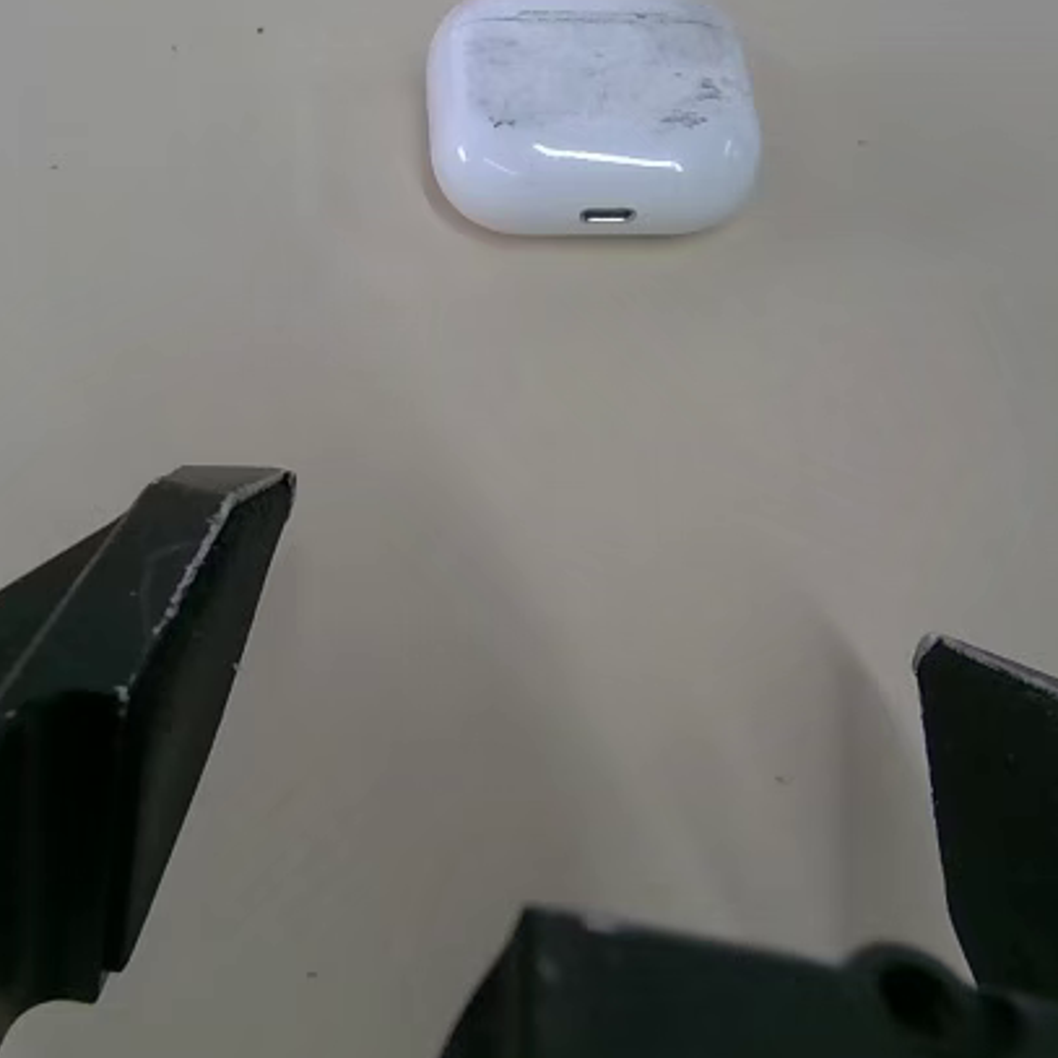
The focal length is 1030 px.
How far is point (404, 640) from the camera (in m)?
0.116
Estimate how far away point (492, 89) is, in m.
0.141
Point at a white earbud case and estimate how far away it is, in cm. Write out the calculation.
Location: (588, 110)
Edges: (430, 113), (755, 113)
Span in the image = 755 - 430 = 325 px
True span: about 4.5 cm
Distance from the camera = focal length * true span / span in the image = 1030 * 4.5 / 325 = 14.3 cm
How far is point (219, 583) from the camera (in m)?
0.075
